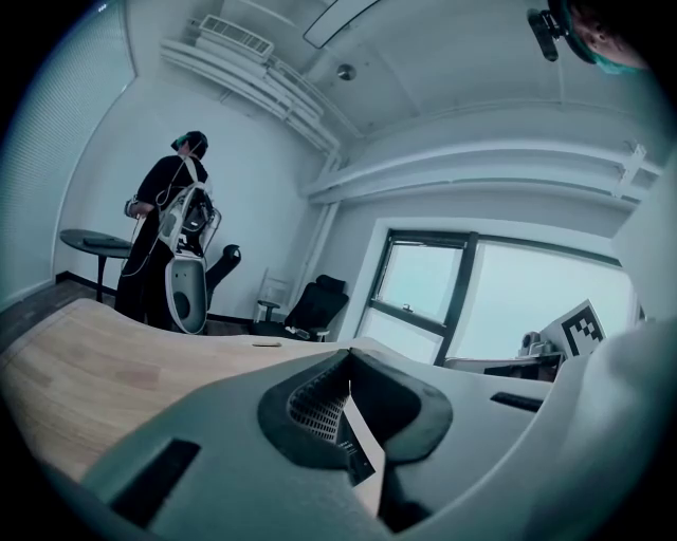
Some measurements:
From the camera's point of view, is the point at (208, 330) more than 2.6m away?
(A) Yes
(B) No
B

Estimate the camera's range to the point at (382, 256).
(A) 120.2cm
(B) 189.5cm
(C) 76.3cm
B

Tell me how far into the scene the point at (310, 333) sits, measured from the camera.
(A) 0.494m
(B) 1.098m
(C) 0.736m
B

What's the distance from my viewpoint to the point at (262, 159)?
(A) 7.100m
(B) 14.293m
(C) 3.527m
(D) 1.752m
D

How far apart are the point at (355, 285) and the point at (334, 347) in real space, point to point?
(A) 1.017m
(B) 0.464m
A

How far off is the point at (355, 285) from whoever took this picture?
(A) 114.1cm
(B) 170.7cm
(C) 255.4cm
B

